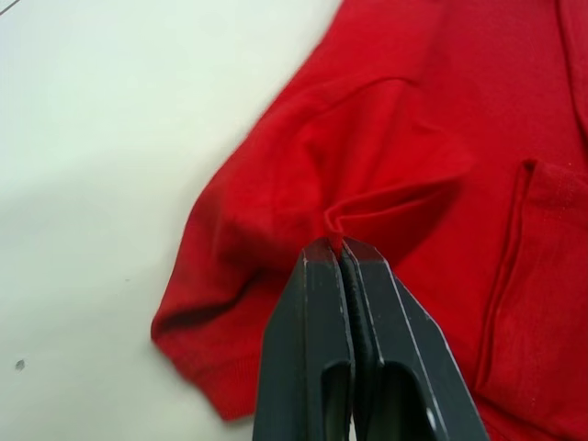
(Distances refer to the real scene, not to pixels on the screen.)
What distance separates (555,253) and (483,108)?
7.8cm

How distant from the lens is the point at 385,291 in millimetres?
67

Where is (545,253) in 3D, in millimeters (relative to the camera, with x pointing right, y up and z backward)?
(98, -13, -139)

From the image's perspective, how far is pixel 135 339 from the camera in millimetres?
123

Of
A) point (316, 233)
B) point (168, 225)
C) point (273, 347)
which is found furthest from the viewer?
point (168, 225)

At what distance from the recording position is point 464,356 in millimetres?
118

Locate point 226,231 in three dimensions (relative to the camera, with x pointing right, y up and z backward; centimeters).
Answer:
(-2.1, -0.4, -11.1)

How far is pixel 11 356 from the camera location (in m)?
0.122

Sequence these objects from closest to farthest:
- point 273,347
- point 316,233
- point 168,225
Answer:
point 273,347, point 316,233, point 168,225

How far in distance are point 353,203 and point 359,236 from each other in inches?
0.41

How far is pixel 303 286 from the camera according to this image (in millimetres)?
68

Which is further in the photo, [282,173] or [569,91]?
[569,91]

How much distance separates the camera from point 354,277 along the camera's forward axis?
0.232ft

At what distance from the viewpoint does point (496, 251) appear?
0.454 feet

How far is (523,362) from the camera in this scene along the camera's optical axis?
0.116 meters

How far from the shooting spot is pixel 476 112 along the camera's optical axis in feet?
0.570

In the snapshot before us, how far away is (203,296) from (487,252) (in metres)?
0.106

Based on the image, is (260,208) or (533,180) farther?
(533,180)

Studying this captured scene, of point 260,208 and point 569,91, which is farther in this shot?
point 569,91

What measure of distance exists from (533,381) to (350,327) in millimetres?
89

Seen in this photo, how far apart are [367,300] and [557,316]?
10.1 cm

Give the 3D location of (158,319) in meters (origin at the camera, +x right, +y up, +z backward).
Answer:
(-0.044, -0.033, -0.117)
